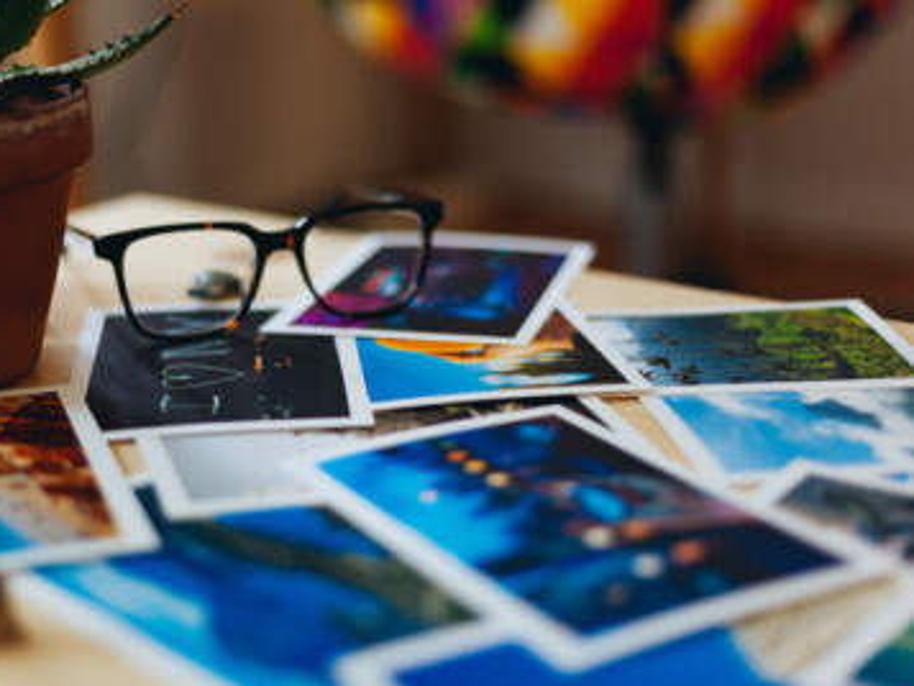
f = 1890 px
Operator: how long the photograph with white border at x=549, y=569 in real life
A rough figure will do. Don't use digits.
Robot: One hundred seventy-eight millimetres.
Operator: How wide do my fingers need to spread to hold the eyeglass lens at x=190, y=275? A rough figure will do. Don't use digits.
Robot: Fifty-five millimetres.
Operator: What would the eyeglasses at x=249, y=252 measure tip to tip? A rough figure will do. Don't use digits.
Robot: One hundred thirty-one millimetres.
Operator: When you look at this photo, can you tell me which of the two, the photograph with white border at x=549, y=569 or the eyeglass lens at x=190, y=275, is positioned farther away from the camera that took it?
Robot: The eyeglass lens.
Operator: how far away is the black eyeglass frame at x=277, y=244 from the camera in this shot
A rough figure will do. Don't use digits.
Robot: Seven hundred nineteen millimetres.
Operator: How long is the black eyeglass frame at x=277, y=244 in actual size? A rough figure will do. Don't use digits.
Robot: One hundred twenty-four millimetres.
